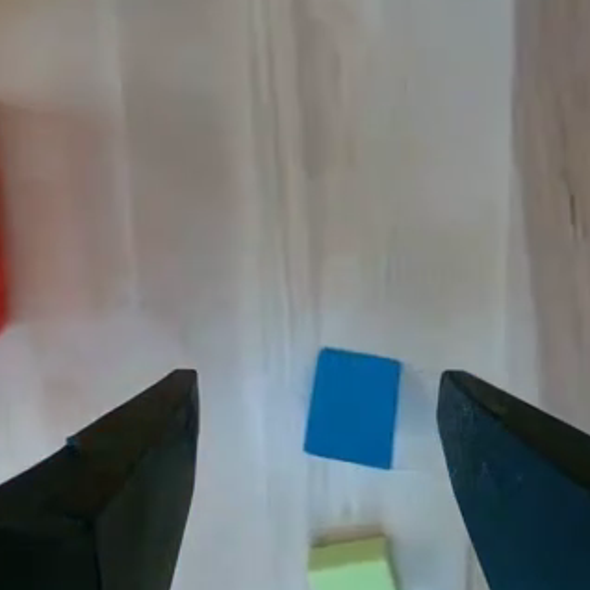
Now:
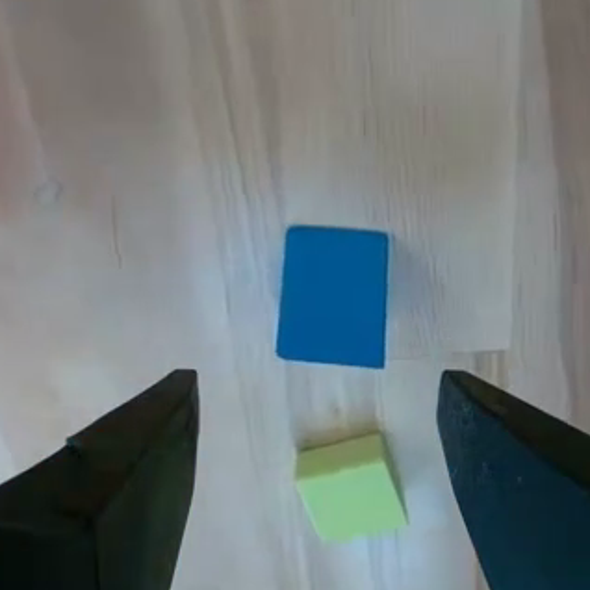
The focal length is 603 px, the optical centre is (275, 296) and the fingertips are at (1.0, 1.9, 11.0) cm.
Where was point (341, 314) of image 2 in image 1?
[358, 421]
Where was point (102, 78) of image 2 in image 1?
[192, 224]
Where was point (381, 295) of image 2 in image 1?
[391, 409]
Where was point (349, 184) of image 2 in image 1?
[372, 320]
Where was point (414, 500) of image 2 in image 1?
out of view
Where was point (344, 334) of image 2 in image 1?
[359, 437]
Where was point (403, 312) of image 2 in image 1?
[409, 430]
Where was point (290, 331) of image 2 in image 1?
[315, 429]
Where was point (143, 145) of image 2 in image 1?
[215, 276]
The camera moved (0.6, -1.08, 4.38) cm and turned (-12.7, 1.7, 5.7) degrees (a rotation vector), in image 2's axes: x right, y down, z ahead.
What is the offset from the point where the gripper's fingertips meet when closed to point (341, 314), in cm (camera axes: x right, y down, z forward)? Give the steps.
Same point in image 1: (358, 421)
Lens distortion: small
With the camera's turn undone = (358, 421) rotated by (12.7, -1.7, -5.7) degrees = (344, 278)
Disparity in y = 278 − 314 = -36 px
Pixels from centre = 278 − 296 = -18 px
Depth = (focal length × move down − pixels from centre × move ahead) / disparity = (603 × (-1.08) − (-18) × 4.38) / (-36) = (-651.24 − (-78.84)) / (-36) = -572.4 / (-36) = 15.9 cm
Right of the camera = (x − centre x) × depth / focal length = (341 − 275) × 15.9 / 603 = 1.7 cm
Down from the camera = (y − centre y) × depth / focal length = (314 − 296) × 15.9 / 603 = 0.5 cm
Offset = (right, down, depth) − fingertips = (1.7, 0.5, 15.9) − (1.0, 1.9, 11.0) = (0.7, -1.4, 4.9) cm
Between the fingers? no
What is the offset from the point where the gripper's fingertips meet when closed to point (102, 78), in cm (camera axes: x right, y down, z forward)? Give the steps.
Same point in image 1: (192, 224)
Lens distortion: small
With the camera's turn undone = (192, 224) rotated by (12.7, -1.7, -5.7) degrees = (155, 92)
Disparity in x = 155 − 102 = 53 px
Pixels from centre = 155 − 275 = -120 px
Depth = (focal length × move right − pixels from centre × move ahead) / disparity = (603 × 0.6 − (-120) × 4.38) / 53 = (361.8 − (-525.6)) / 53 = 887.4 / 53 = 16.7 cm
Right of the camera = (x − centre x) × depth / focal length = (102 − 275) × 16.7 / 603 = -4.8 cm
Down from the camera = (y − centre y) × depth / focal length = (78 − 296) × 16.7 / 603 = -6.0 cm
Offset = (right, down, depth) − fingertips = (-4.8, -6.0, 16.7) − (1.0, 1.9, 11.0) = (-5.8, -7.9, 5.7) cm
Between the fingers? no
